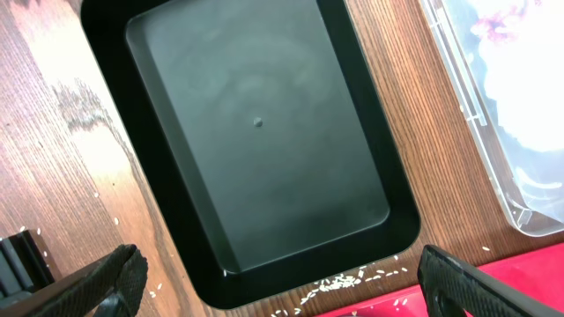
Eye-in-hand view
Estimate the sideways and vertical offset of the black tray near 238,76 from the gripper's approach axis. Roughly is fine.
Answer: It's 4 centimetres left and 3 centimetres up.
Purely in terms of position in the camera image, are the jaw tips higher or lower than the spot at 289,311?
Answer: The jaw tips are higher in the camera image.
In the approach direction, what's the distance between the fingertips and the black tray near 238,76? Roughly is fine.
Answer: That'd be 19 centimetres.
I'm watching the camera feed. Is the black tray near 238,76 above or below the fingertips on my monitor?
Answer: In the image, the black tray near 238,76 is above the fingertips.
